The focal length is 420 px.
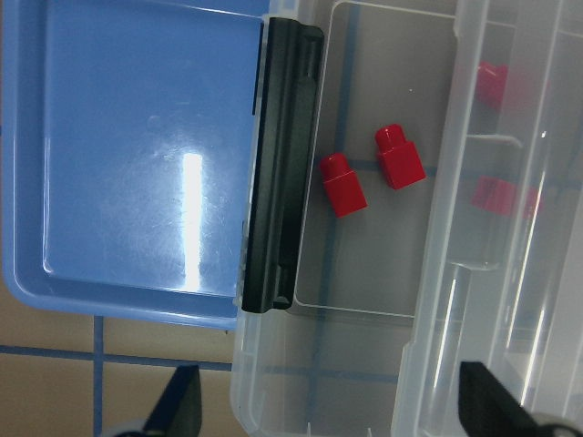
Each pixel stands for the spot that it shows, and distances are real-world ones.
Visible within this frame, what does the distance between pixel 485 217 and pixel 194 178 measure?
0.30 metres

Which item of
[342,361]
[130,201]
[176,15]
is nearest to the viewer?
[176,15]

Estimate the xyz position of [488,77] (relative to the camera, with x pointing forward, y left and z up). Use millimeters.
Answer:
(414, -191, 140)

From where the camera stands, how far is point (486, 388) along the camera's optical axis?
0.406 ft

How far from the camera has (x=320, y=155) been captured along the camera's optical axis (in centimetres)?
42.8

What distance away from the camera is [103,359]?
18.52 inches

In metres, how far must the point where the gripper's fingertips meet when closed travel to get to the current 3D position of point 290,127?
0.15

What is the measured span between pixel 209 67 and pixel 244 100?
1.76 inches

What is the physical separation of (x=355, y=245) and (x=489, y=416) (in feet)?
1.07

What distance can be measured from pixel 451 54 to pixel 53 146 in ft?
1.32

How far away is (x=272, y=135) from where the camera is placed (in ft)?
0.83

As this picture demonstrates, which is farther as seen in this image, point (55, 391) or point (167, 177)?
point (55, 391)

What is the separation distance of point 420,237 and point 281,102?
25.7 centimetres

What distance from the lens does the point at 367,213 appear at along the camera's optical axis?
0.44 m

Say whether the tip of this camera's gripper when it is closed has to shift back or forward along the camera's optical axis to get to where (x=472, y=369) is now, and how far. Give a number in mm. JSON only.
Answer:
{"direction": "back", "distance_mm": 24}

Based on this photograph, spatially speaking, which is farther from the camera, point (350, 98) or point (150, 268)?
point (150, 268)

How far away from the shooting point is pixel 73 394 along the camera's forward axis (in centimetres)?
47.9

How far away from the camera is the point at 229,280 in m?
0.45

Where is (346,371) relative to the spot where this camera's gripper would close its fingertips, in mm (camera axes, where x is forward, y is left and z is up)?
(315, -47, -113)

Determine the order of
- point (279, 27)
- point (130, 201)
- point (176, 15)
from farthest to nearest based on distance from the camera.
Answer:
point (130, 201), point (176, 15), point (279, 27)

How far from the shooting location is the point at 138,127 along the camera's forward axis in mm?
419

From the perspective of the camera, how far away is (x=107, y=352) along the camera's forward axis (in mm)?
469

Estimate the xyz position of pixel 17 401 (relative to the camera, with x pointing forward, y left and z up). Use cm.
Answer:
(48.0, 31.6, -20.8)

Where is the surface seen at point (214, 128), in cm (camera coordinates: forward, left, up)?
(42.1, 7.9, 9.1)

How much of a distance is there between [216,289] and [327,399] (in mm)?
179

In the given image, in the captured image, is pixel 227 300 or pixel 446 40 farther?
pixel 227 300

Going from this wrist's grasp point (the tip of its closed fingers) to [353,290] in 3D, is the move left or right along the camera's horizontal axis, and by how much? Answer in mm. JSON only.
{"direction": "right", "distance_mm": 52}
